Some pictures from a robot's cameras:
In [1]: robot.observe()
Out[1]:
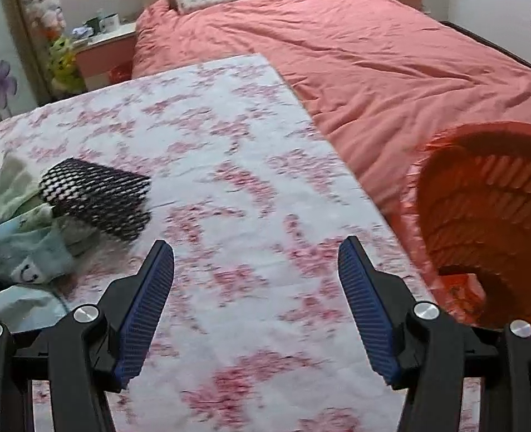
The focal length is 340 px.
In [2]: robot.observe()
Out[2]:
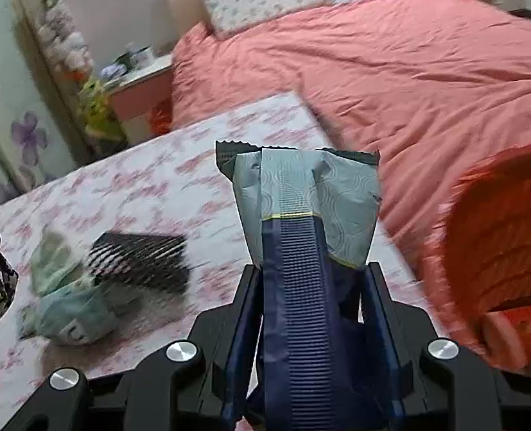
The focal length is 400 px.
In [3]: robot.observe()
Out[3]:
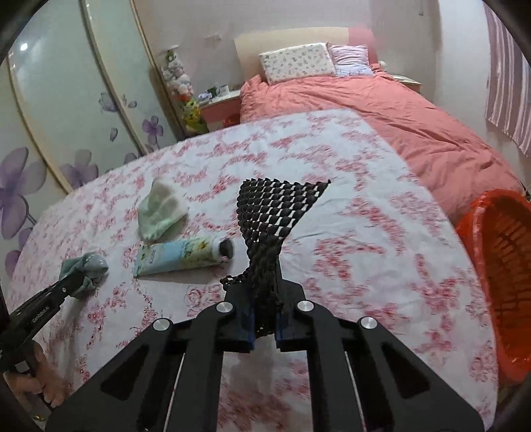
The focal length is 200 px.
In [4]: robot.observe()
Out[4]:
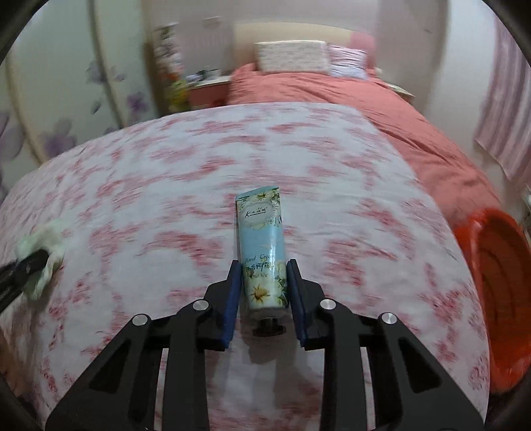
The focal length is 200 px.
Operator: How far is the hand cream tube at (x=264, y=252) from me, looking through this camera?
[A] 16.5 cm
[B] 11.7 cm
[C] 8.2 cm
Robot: B
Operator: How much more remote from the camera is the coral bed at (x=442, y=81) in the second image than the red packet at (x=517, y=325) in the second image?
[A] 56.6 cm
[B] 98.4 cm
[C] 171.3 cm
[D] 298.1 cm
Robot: A
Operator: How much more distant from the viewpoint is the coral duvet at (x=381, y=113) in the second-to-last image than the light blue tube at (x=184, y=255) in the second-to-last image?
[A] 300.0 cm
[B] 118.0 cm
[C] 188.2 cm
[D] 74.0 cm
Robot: D
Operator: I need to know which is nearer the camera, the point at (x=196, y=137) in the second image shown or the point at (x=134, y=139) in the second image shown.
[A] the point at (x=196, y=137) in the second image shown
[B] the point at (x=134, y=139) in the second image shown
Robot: A
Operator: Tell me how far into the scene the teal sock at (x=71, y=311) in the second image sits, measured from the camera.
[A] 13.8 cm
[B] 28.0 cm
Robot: B
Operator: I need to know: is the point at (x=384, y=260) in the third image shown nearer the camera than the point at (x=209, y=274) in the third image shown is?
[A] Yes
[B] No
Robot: A
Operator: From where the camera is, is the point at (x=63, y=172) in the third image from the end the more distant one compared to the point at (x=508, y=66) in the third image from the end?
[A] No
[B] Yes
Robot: B
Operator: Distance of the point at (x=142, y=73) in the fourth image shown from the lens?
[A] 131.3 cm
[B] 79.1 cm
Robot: A
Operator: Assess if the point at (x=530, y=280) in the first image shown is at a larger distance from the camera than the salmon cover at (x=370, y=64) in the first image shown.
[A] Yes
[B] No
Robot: B
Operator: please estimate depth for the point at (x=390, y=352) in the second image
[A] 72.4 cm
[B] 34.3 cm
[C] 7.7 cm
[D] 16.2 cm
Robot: C
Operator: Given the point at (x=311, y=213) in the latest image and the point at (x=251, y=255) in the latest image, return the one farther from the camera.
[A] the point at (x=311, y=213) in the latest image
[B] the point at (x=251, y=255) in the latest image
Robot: A
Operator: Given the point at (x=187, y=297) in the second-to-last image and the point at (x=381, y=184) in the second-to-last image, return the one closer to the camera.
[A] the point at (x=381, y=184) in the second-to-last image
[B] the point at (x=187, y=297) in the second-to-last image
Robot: B
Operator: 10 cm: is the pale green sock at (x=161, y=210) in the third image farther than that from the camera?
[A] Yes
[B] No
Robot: A
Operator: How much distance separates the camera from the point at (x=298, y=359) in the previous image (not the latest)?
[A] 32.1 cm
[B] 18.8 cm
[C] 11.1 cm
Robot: C
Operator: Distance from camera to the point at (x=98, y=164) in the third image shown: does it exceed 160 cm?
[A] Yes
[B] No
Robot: B
